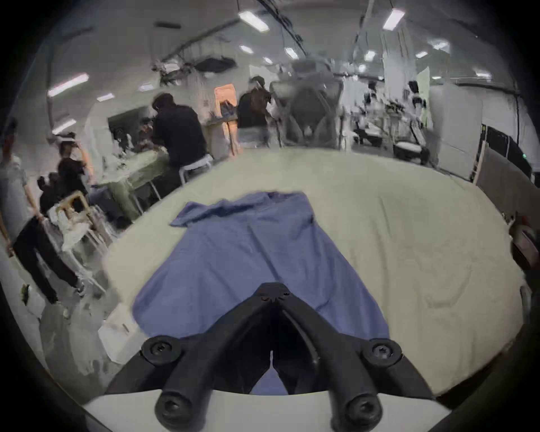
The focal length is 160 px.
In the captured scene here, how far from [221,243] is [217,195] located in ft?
0.90

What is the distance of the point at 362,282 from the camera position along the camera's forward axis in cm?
25.2

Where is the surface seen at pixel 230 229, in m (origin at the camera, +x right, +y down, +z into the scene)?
(-0.103, 0.034, 0.407)

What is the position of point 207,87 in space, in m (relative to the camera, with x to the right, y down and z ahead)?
(-2.694, -5.512, 5.046)

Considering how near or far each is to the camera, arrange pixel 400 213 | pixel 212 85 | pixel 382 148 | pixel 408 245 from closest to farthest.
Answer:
pixel 408 245 → pixel 400 213 → pixel 382 148 → pixel 212 85

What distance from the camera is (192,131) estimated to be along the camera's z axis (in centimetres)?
109.2

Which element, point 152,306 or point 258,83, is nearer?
point 152,306

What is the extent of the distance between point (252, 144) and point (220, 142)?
115.1 centimetres

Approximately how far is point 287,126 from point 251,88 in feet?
1.92

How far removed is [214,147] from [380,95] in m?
3.47

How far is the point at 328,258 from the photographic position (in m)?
0.31

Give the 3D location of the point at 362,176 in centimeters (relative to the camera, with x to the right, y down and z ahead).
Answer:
(39.4, -17.3, 60.6)

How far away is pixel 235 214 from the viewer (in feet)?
1.48

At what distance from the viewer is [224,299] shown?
25.5 cm

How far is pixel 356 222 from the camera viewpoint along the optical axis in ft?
1.28

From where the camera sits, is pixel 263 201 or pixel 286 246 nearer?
pixel 286 246

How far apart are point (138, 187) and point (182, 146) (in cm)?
52.6

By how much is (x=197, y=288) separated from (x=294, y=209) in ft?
1.03

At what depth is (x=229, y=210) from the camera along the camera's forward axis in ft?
1.50

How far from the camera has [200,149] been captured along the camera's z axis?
121.4 centimetres

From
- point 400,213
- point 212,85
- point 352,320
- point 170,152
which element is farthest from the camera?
point 212,85

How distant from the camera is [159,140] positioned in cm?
99.9
